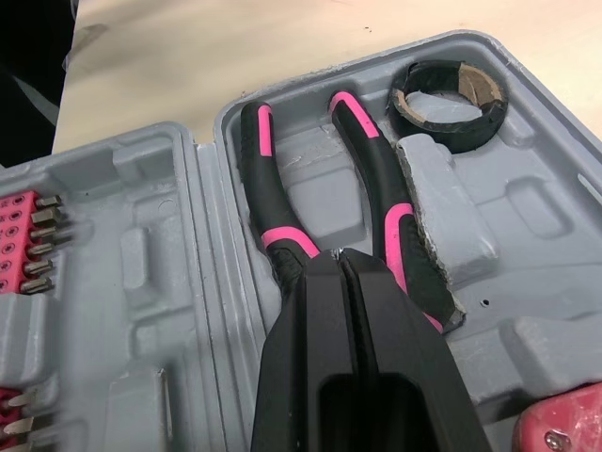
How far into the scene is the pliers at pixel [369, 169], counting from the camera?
131 millimeters
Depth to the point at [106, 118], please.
197 millimeters
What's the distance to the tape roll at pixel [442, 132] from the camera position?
134 millimeters
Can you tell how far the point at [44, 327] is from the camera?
120 millimeters
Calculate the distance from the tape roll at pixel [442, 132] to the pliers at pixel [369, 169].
30 millimeters
